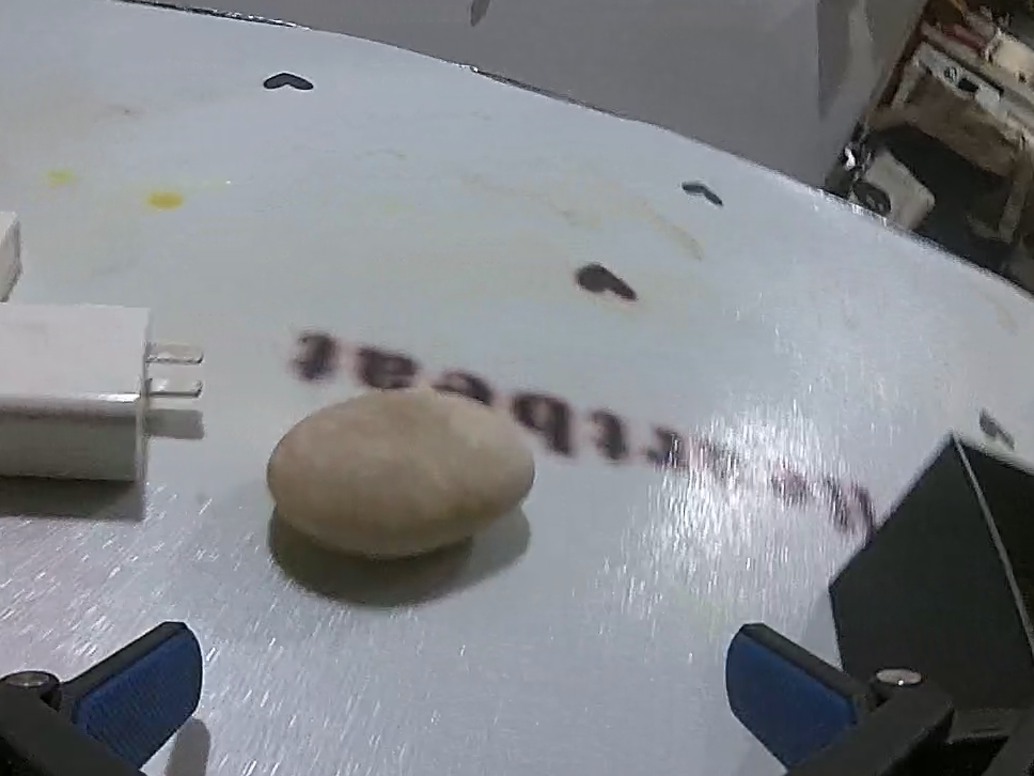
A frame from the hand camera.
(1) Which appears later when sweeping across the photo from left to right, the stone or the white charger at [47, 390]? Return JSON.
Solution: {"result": "the stone"}
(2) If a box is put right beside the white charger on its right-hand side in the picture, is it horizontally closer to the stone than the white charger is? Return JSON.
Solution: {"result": "yes"}
